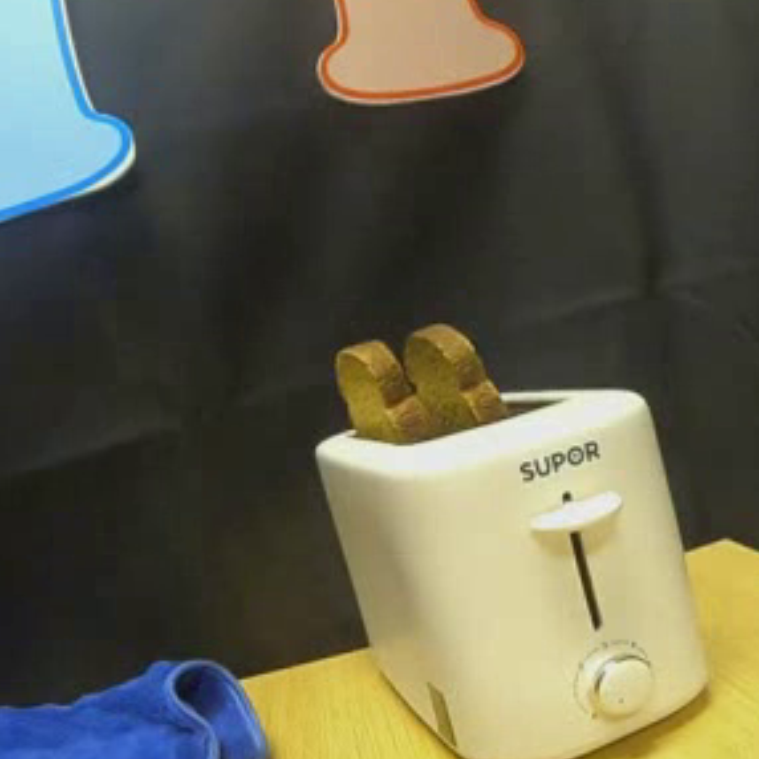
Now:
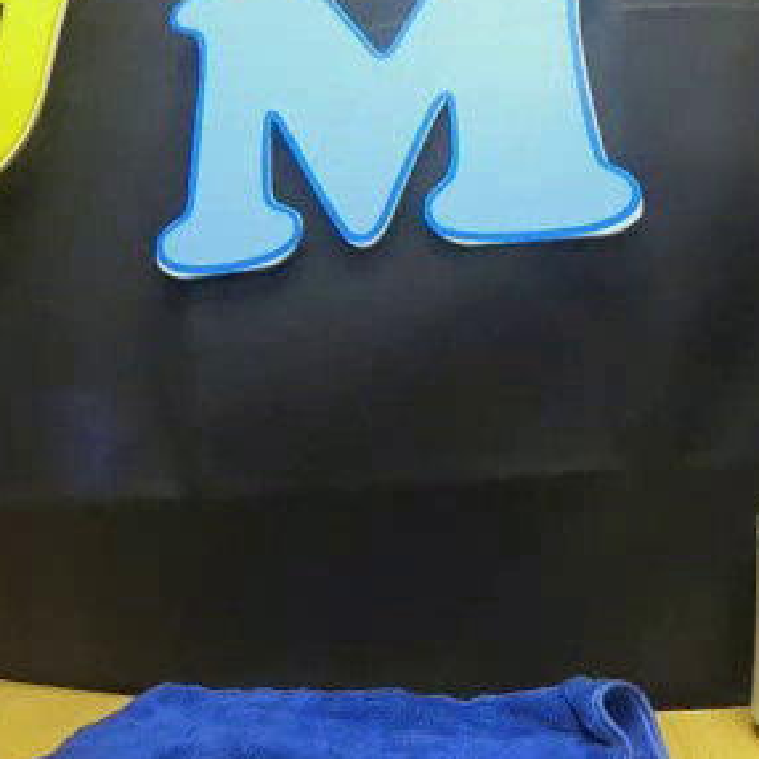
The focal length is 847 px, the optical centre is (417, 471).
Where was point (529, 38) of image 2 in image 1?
[9, 1]
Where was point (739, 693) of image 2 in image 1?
[356, 636]
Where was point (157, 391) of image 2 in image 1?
out of view
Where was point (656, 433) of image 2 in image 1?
[197, 384]
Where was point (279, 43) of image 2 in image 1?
out of view
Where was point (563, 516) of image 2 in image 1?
[124, 490]
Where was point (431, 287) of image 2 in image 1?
out of view
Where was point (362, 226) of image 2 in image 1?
out of view
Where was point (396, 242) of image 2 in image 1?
out of view
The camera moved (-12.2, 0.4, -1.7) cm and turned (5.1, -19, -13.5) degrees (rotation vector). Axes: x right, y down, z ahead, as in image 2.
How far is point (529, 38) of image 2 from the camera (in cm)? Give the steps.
Match in image 1: (9, 1)
Lens distortion: too large to triangulate
Depth by eye ≈ 60.6 cm
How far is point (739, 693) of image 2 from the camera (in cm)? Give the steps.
Match in image 1: (356, 636)
Lens distortion: too large to triangulate
Depth by eye ≈ 60.5 cm
